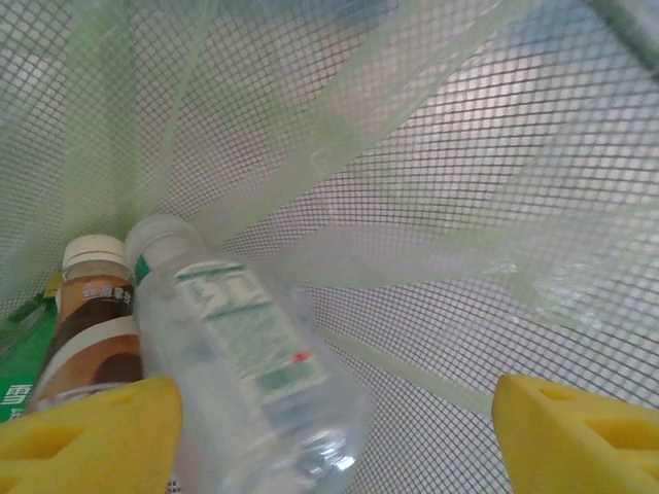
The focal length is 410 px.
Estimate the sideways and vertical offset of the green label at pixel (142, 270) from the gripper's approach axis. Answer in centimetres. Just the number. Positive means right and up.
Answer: -9.8, -2.8
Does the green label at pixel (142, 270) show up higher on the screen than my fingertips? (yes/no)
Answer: yes
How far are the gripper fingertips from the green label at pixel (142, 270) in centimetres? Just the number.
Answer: 14.9
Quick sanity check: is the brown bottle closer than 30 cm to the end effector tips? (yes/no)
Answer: yes
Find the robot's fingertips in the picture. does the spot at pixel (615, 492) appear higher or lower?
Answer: lower
